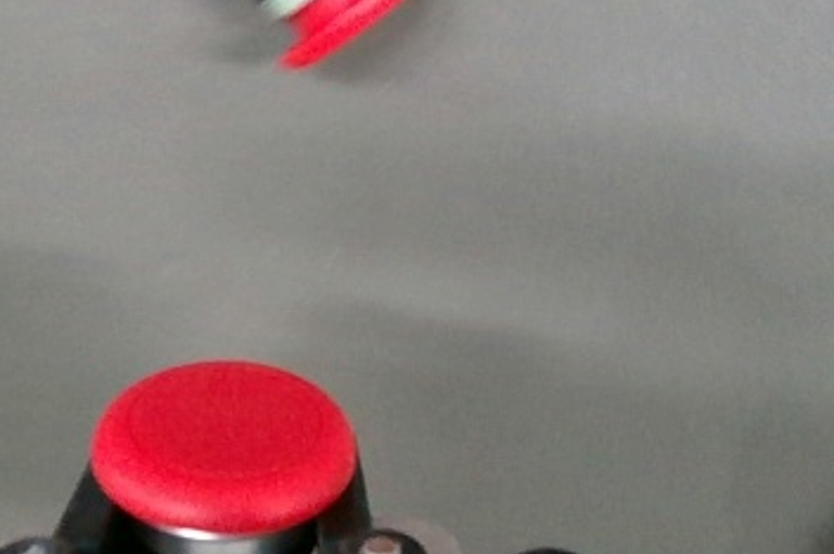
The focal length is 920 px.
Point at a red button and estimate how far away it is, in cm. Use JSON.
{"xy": [226, 448], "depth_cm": 13.2}
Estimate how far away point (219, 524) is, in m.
0.121
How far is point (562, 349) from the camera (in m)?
0.255
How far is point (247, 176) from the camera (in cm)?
24.2
